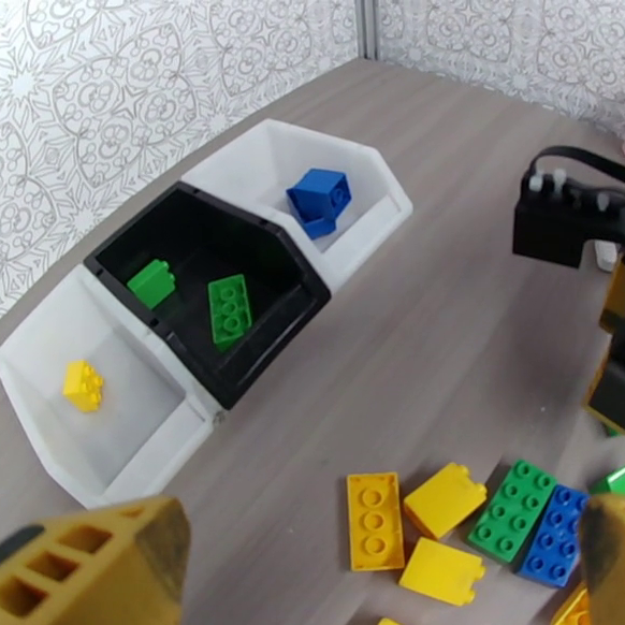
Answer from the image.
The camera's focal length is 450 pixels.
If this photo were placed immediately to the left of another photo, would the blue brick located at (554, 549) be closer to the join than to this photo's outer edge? yes
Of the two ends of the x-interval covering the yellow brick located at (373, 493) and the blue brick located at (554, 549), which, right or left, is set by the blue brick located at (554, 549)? right
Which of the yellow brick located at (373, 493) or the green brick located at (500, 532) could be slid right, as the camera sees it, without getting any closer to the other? the green brick
